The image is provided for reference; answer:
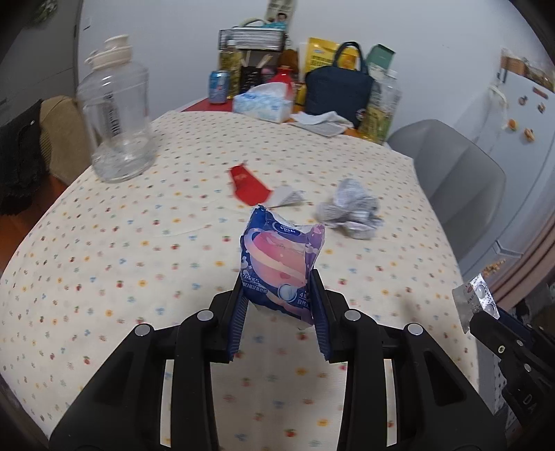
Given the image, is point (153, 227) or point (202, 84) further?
point (202, 84)

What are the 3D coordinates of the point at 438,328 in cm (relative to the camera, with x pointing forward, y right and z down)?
(16.9, 18.6, 12.2)

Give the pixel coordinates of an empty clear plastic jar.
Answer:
[118, 121]

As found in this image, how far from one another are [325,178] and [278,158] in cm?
9.1

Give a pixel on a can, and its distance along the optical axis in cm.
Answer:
(219, 87), 54.8 cm

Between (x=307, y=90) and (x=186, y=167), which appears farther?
(x=307, y=90)

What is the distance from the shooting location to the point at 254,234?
0.12m

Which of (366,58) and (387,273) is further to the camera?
(366,58)

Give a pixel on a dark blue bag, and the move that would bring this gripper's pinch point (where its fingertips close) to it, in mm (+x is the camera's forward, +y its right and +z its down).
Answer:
(338, 94), offset (406, 184, -416)

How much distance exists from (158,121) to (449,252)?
687 mm

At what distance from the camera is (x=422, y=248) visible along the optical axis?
0.849ft

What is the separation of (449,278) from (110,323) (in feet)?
1.33

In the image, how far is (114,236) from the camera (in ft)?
0.64

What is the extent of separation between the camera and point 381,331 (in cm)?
6.8

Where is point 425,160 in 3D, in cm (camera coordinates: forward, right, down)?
(58.8, 51.2, -21.2)

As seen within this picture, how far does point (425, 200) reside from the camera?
0.37 m

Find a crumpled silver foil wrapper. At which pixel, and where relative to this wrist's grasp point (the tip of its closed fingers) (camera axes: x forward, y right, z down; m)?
[350, 212], offset (0.092, 0.080, -0.046)

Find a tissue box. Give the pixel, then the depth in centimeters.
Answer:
(264, 104), 46.6 centimeters

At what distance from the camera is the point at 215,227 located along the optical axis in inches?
9.08

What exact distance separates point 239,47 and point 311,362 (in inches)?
36.60

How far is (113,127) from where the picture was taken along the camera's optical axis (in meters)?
0.21

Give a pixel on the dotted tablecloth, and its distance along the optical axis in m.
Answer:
(139, 278), 0.169 m

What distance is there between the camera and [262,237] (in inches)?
4.53
